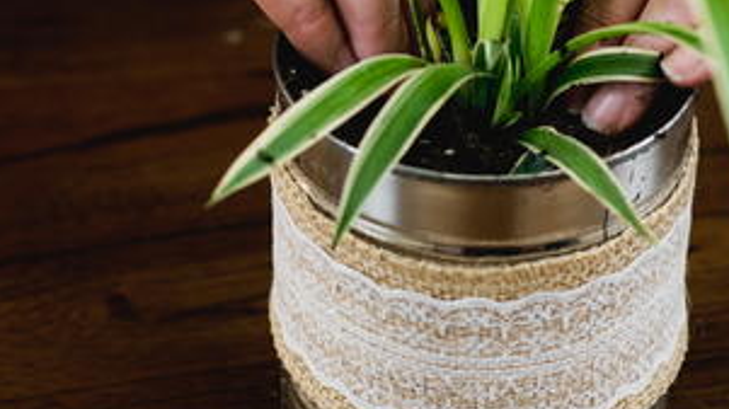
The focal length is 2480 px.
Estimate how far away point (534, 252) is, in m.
0.614
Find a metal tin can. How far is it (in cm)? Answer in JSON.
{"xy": [478, 238], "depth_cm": 60.9}
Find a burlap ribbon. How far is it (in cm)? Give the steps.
Pixel: (480, 337)
Edge pixels: (272, 327), (684, 337)
Span in pixels = √((684 − 272)² + (337 − 327)²) = 412 px
True span ≈ 10.5 cm
Depth = focal length × true span ÷ span in pixels = 2480 × 10.5 ÷ 412 = 63.2 cm
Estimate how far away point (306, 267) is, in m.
0.643
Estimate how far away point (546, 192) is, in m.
0.604
